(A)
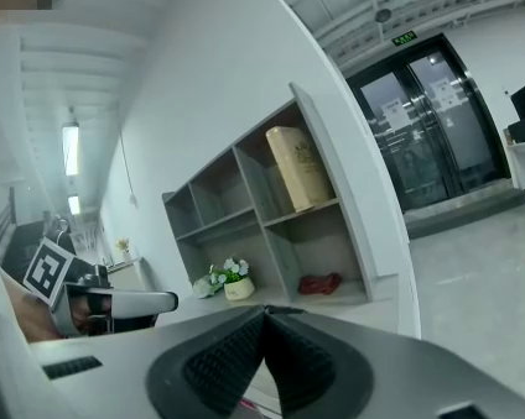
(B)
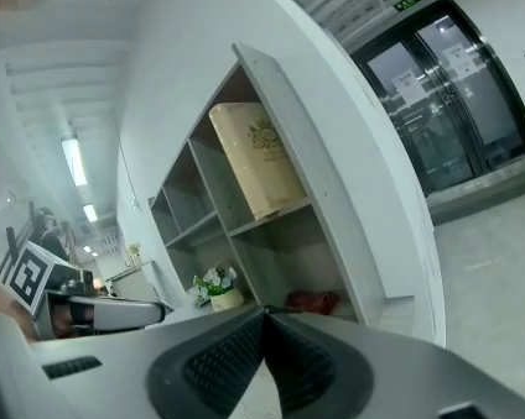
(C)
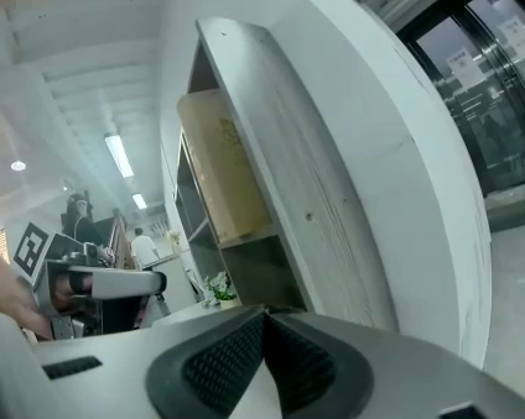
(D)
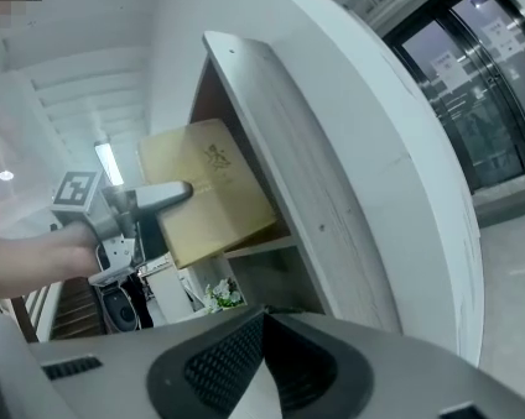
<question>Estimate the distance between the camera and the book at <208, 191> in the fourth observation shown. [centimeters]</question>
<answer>27.7cm</answer>
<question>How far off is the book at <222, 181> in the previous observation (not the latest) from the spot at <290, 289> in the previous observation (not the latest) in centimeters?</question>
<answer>32.5cm</answer>
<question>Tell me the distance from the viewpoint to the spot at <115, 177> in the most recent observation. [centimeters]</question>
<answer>249.7cm</answer>
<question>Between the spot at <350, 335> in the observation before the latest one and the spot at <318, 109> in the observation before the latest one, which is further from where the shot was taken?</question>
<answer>The spot at <318, 109> in the observation before the latest one</answer>
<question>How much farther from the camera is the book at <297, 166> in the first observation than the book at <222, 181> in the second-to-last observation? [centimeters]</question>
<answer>23.0cm</answer>
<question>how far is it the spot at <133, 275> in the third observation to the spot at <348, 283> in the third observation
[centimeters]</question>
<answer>23.1cm</answer>
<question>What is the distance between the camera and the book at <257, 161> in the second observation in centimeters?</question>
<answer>32.7cm</answer>
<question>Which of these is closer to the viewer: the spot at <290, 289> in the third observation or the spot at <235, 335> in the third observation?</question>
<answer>The spot at <235, 335> in the third observation</answer>
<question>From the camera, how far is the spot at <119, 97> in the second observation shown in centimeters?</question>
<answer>151.0cm</answer>
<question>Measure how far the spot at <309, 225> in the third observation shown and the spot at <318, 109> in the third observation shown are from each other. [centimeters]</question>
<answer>18.0cm</answer>
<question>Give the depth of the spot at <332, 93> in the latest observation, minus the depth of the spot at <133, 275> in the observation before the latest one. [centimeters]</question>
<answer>8.3cm</answer>
